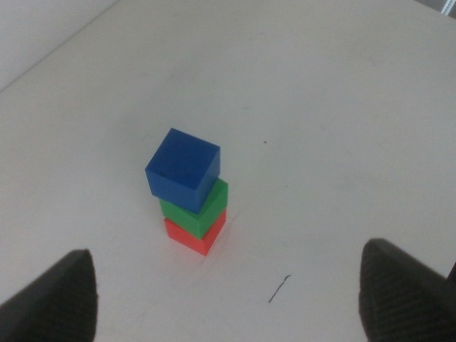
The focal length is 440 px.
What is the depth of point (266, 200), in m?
0.540
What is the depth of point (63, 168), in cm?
57.8
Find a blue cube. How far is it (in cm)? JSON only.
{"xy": [183, 166], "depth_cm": 38.5}
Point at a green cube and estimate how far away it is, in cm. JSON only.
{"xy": [194, 222], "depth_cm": 42.6}
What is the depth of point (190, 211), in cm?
41.8
